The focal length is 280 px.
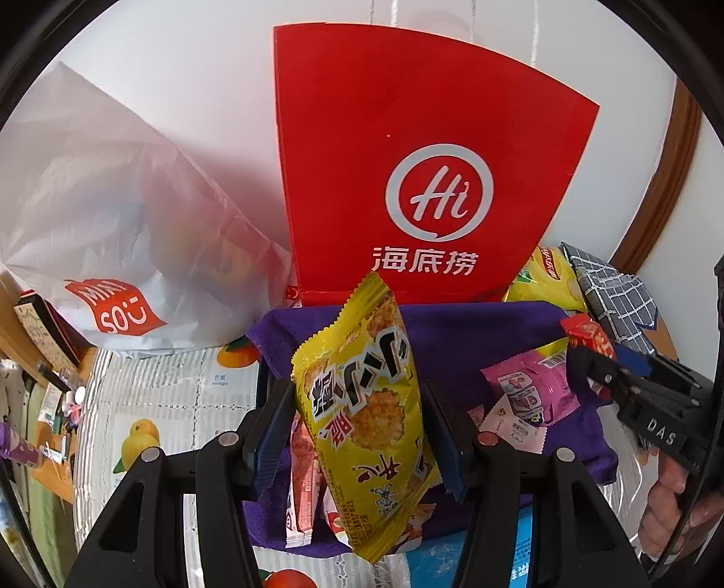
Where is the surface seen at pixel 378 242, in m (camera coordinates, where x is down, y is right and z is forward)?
(-0.057, 0.017, 0.216)

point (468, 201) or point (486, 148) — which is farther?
point (468, 201)

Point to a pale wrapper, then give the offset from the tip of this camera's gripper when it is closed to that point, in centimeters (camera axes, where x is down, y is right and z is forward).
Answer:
[507,425], offset (5.5, 12.0, 5.5)

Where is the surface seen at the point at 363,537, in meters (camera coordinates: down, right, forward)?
(0.086, 0.002, 0.082)

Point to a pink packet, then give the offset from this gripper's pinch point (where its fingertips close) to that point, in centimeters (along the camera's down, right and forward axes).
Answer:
(530, 389), offset (3.0, 14.8, 6.7)

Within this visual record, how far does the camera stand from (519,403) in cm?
19.7

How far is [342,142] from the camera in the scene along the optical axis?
148mm

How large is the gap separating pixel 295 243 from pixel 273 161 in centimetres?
12.3

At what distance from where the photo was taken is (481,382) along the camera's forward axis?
0.254 meters

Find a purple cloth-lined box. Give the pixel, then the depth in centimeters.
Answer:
[475, 326], 28.7 centimeters

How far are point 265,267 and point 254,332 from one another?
65 millimetres

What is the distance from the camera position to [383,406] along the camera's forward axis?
8.8 centimetres

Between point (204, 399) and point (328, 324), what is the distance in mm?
145

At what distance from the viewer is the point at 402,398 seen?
89mm

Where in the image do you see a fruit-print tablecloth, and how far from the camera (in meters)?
[159, 398], 0.224 meters

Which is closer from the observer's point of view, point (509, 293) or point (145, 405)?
point (145, 405)

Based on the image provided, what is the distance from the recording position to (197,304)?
0.196 m

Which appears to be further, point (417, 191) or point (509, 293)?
point (509, 293)

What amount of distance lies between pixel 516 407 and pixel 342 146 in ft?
0.776

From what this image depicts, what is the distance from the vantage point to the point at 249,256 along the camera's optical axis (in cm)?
23.5

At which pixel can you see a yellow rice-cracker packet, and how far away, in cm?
[362, 407], 8.7 cm

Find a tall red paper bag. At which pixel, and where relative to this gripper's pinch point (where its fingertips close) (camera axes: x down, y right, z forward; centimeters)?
(421,172), offset (-13.1, 4.4, 3.8)

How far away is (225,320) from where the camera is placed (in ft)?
0.756
